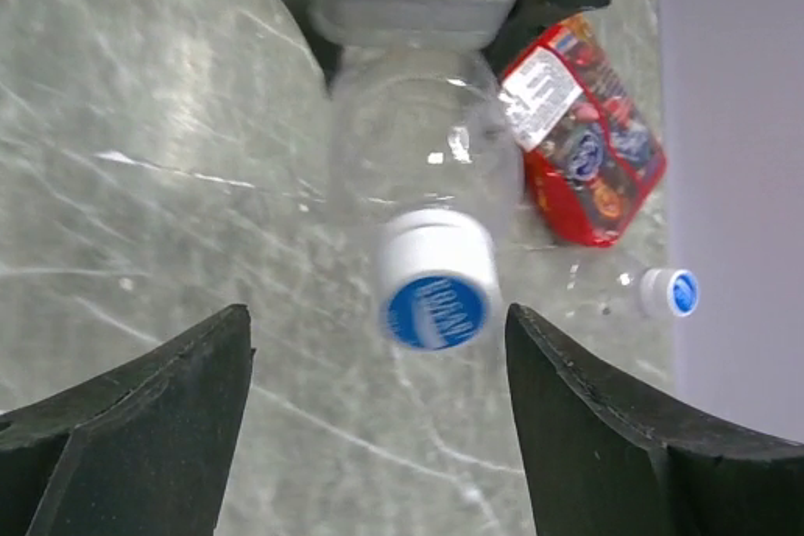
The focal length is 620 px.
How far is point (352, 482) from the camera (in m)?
0.471
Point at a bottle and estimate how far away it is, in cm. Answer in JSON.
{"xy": [426, 155], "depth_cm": 16.0}
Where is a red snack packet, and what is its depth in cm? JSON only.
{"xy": [595, 161], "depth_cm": 58.8}
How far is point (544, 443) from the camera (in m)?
0.108
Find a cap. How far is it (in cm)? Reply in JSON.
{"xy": [437, 271], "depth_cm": 13.3}
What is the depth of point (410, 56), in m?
0.161
